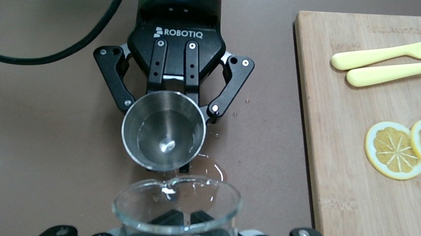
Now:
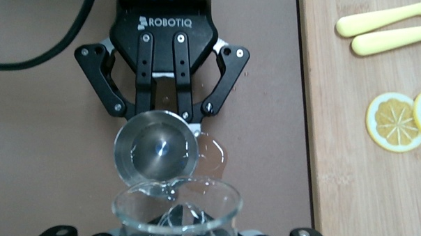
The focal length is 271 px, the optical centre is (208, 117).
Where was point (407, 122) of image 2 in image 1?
[406, 150]
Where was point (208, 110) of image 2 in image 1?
[214, 111]
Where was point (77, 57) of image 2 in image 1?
[95, 56]
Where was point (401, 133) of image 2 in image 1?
[400, 160]
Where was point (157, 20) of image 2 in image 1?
[172, 31]
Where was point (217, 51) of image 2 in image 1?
[224, 62]
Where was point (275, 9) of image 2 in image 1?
[275, 46]
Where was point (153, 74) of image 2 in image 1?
[164, 76]
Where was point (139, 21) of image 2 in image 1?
[155, 31]
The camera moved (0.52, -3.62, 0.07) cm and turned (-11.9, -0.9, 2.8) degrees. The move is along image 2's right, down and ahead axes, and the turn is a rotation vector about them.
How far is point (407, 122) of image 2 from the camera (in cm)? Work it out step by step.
Same point in image 1: (406, 150)
Lens distortion: small
Without the rotation = (406, 150) rotated by (11.9, 0.9, -2.8) degrees = (413, 84)
Parallax in y = 84 − 122 = -38 px
Pixels from centre = 84 − 117 = -33 px
Depth = (focal length × move down − pixels from centre × move ahead) / parallax = (271 × (-3.62) − (-33) × 0.07) / (-38) = (-981.02 − (-2.31)) / (-38) = -978.71 / (-38) = 25.8 cm
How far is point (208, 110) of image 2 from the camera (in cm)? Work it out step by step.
Same point in image 1: (214, 111)
Lens distortion: small
Without the rotation = (214, 111) rotated by (11.9, 0.9, -2.8) degrees = (217, 53)
Parallax in y = 53 − 110 = -57 px
Pixels from centre = 53 − 117 = -64 px
Depth = (focal length × move down − pixels from centre × move ahead) / parallax = (271 × (-3.62) − (-64) × 0.07) / (-57) = (-981.02 − (-4.48)) / (-57) = -976.54 / (-57) = 17.1 cm
